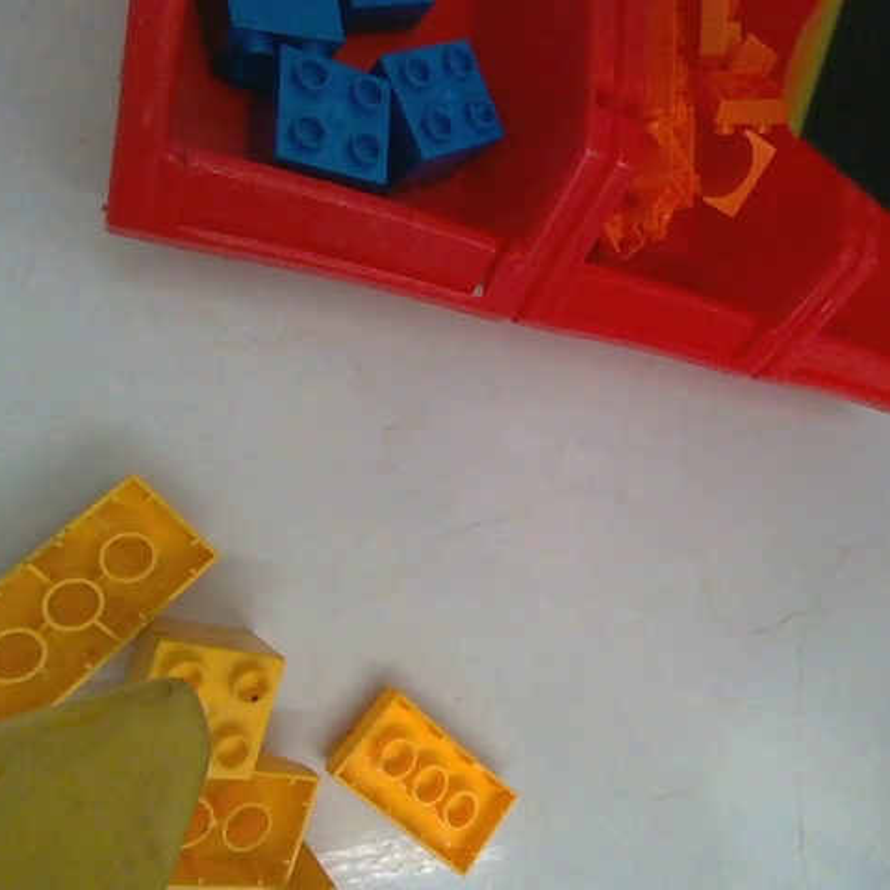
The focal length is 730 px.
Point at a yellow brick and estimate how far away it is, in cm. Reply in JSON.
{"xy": [62, 612], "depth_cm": 17.9}
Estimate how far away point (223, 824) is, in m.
0.20
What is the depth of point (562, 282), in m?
0.24
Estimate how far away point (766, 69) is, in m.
0.30
